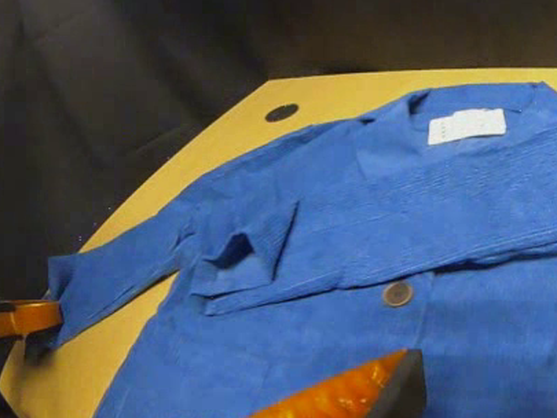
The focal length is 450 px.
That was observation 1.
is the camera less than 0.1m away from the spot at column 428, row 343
no
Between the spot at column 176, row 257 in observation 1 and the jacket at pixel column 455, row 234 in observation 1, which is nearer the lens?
jacket at pixel column 455, row 234 in observation 1
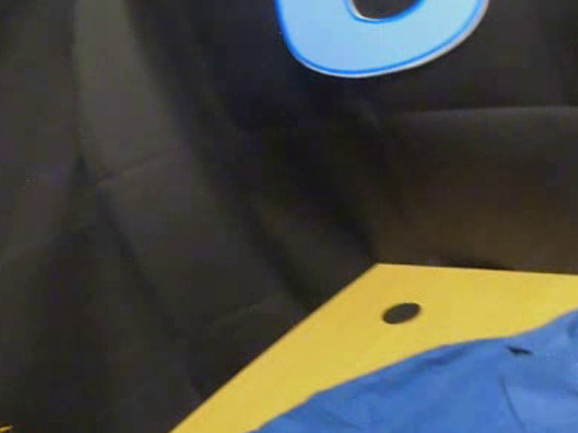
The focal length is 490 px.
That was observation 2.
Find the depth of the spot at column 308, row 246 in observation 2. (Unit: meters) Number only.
0.835
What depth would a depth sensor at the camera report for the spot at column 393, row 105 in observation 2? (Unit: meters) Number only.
0.590
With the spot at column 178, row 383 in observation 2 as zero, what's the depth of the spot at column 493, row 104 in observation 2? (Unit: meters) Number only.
-0.425
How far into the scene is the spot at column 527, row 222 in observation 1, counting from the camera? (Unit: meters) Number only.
0.279
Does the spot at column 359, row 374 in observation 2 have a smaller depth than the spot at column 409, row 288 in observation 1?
no
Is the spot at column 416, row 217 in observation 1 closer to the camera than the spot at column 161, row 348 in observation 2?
yes
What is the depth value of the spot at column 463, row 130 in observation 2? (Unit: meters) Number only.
0.542
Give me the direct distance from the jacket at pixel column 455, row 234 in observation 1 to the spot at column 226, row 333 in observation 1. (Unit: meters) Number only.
0.200
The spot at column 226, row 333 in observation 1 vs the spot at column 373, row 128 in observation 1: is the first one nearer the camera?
yes
